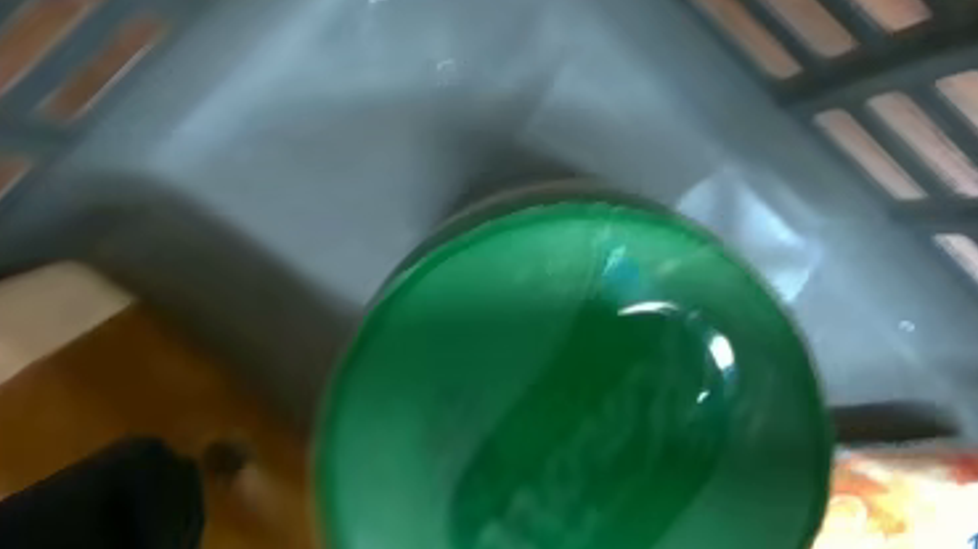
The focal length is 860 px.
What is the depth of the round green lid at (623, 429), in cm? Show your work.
Actual size ≈ 6.3 cm
Edge pixels: (319, 429), (828, 429)
Size in pixels = 828 − 319 = 509 px
Depth = focal length × actual size / size in pixels = 860 × 6.3 / 509 = 10.6 cm
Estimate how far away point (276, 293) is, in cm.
18.6
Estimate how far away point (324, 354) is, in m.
0.186
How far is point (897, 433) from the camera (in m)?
0.199
